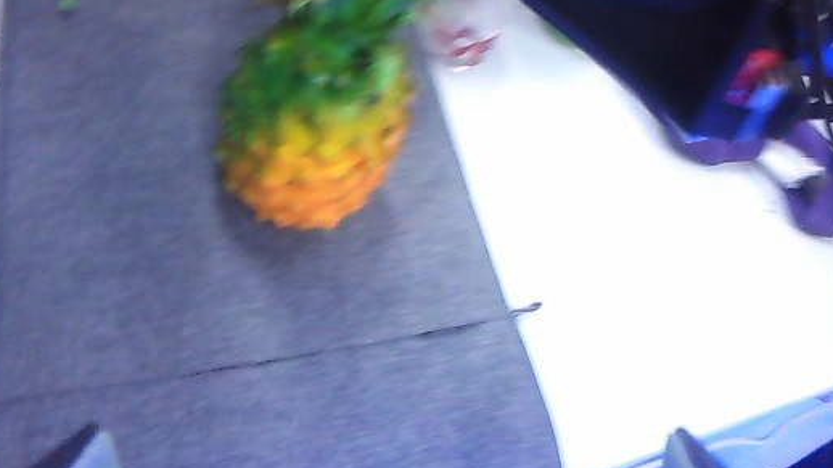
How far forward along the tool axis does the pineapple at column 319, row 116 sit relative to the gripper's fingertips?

Around 0.255 metres

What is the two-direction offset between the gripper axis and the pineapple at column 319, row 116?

Left 0.060 metres, down 0.083 metres

